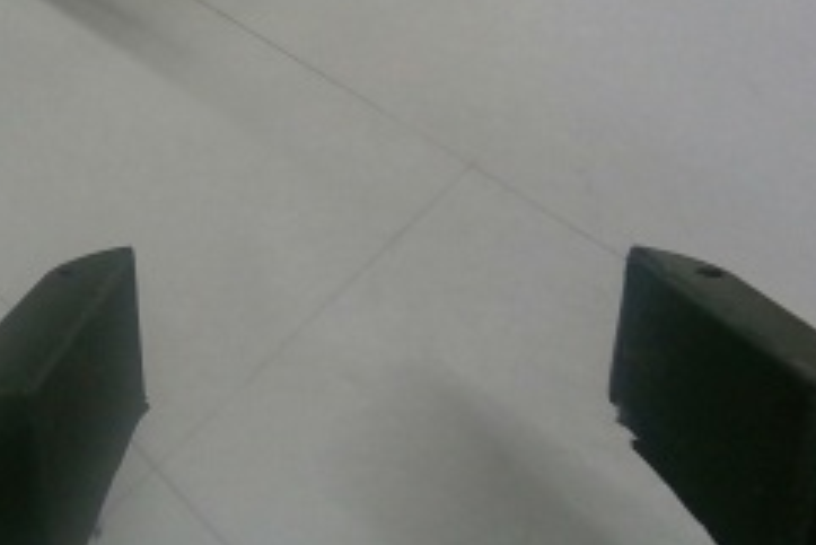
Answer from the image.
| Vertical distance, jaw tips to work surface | 0.034 m |
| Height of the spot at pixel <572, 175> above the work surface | 0.000 m |
